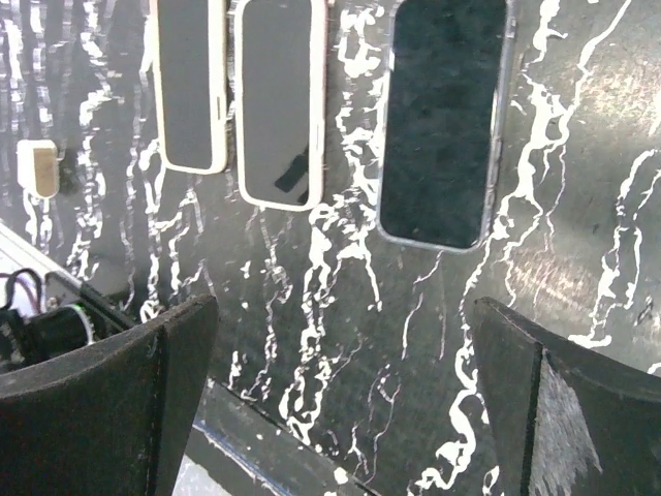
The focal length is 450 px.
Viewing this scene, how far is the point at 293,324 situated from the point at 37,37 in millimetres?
445

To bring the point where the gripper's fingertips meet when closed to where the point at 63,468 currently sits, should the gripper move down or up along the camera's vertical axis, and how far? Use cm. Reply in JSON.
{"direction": "down", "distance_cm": 1.7}

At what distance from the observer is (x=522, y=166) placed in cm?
25.1

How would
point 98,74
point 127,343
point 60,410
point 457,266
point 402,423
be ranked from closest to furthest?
point 60,410, point 127,343, point 457,266, point 402,423, point 98,74

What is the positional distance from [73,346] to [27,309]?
0.154m

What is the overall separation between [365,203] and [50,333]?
421 millimetres

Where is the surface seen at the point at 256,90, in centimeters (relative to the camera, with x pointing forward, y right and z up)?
(34.2, -5.5, 11.8)

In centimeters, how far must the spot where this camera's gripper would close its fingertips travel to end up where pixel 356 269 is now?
18.4

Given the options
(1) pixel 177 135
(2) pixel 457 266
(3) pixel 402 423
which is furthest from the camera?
(1) pixel 177 135

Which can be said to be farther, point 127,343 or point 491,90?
point 491,90

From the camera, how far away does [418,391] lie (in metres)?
0.321

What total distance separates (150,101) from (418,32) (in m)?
0.277

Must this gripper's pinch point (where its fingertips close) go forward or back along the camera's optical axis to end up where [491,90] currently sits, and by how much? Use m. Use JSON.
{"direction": "forward", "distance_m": 0.090}

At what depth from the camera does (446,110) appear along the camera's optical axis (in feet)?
0.844

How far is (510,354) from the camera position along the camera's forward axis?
0.348 ft

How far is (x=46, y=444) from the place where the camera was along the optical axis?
72mm

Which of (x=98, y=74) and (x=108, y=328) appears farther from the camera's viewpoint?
(x=108, y=328)

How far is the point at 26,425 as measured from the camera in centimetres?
6.8

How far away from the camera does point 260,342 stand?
0.408 m

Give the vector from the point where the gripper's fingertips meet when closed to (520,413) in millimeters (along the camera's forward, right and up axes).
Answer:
(-49, 40, -19)

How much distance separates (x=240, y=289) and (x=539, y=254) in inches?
10.20

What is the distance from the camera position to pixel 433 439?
0.321 meters

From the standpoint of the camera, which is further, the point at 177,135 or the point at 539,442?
the point at 177,135

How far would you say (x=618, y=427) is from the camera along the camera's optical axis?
2.40 inches

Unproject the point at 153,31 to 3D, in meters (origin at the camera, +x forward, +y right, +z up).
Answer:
(0.401, -0.153, 0.188)

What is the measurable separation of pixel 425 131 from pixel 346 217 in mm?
90

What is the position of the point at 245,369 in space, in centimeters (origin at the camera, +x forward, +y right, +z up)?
(42.8, -7.9, -11.4)
